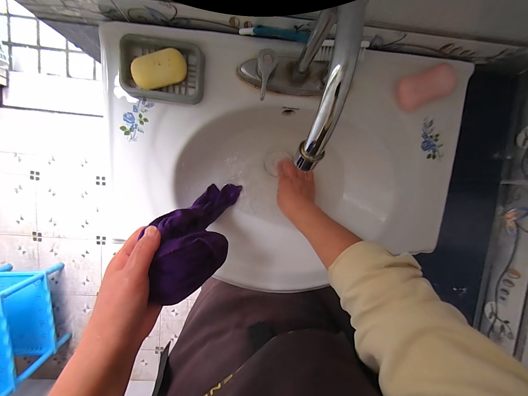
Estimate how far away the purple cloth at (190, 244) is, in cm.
33.8
